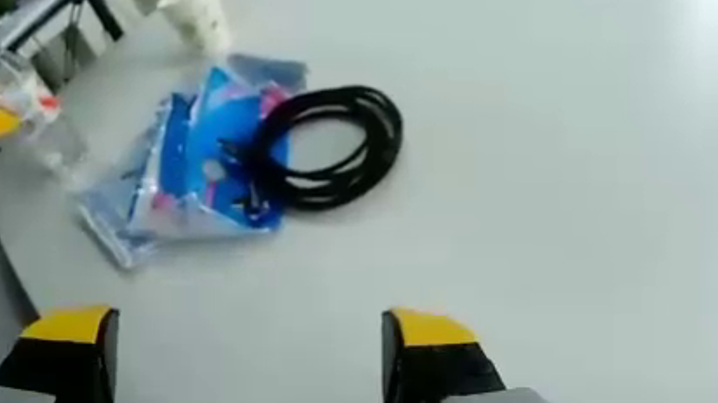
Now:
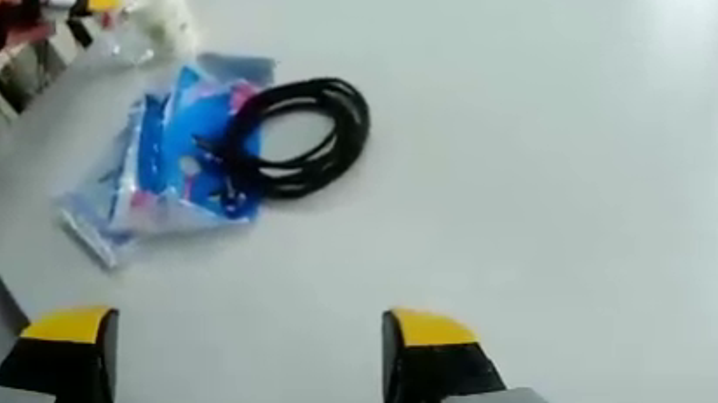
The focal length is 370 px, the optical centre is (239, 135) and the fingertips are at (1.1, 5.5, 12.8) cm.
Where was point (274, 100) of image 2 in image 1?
[304, 106]
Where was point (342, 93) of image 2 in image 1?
[375, 103]
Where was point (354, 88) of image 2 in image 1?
[388, 99]
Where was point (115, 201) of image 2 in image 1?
[135, 202]
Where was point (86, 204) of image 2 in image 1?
[105, 203]
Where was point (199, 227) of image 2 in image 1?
[220, 235]
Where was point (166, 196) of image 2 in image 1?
[187, 201]
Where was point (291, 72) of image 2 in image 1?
[322, 77]
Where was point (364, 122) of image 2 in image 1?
[396, 135]
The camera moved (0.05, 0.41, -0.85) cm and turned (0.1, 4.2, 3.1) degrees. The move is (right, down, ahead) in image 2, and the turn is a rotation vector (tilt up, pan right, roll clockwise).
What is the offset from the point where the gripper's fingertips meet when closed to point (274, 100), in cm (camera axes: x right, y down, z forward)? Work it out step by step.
Same point in image 1: (304, 106)
Lens distortion: small
Corrected for the turn = (304, 106) rotated by (-0.1, -4.2, -3.1) degrees = (275, 104)
Shift in y = 104 − 100 = 4 px, too small to triangulate
Estimated depth ≈ 28.5 cm
Right of the camera = (x − centre x) × depth ÷ focal length = (274 − 239) × 28.5 ÷ 370 = 2.7 cm
Down from the camera = (y − centre y) × depth ÷ focal length = (100 − 135) × 28.5 ÷ 370 = -2.7 cm
Offset = (right, down, depth) − fingertips = (2.7, -2.7, 28.5) − (1.1, 5.5, 12.8) = (1.6, -8.2, 15.7) cm
Between the fingers? no
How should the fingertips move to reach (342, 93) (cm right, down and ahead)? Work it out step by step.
Same point in image 1: (375, 103)
Lens distortion: small
Corrected for the turn = (375, 103) rotated by (-0.1, -4.2, -3.1) degrees = (343, 98)
Shift in y = 98 − 93 = 5 px, too small to triangulate
Estimated depth ≈ 27.0 cm
Right of the camera ≈ 7.8 cm
Down from the camera ≈ -3.2 cm
Offset = (right, down, depth) − fingertips = (7.8, -3.2, 27.0) − (1.1, 5.5, 12.8) = (6.7, -8.7, 14.2) cm
Between the fingers? no
